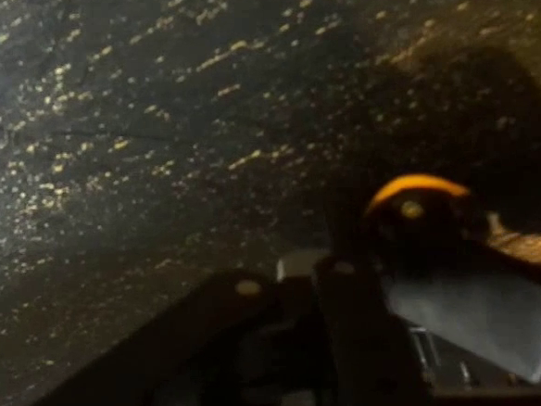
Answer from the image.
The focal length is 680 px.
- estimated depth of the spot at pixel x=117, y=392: 3.8 in
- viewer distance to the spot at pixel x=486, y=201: 6.8 in
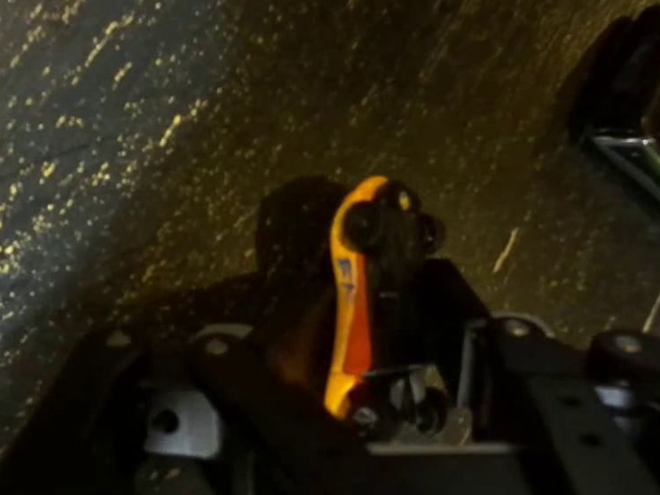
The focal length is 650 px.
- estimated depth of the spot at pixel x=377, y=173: 7.2 in
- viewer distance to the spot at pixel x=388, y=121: 7.2 in
